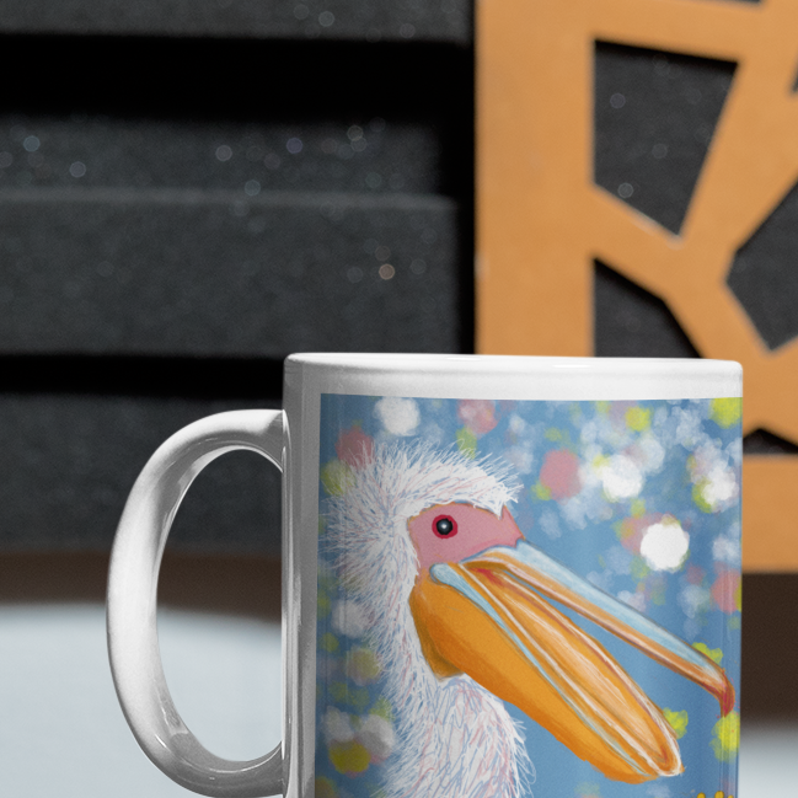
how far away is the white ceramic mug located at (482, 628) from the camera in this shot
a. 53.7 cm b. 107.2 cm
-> a
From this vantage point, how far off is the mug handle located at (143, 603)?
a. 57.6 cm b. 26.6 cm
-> a
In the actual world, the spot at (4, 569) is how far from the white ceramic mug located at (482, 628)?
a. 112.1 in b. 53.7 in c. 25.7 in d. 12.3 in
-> d
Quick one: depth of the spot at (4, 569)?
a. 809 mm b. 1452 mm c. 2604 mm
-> a
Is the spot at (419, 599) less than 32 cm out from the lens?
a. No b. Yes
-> a
